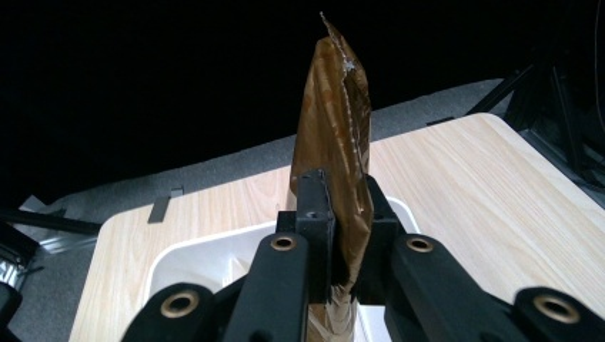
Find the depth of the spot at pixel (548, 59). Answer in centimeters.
103.6 cm
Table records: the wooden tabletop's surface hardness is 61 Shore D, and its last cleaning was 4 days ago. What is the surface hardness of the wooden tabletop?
The wooden tabletop's surface hardness is 61 Shore D.
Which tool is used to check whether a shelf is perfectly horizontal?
A spirit level
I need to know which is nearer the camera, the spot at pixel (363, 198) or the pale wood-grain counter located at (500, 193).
the spot at pixel (363, 198)
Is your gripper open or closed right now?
Your gripper is closed on the item it is holding.
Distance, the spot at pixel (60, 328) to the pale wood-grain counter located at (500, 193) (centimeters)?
133.9 cm
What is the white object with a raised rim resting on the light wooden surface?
It is a white plastic bin or tray.
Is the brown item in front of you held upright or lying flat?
Held upright
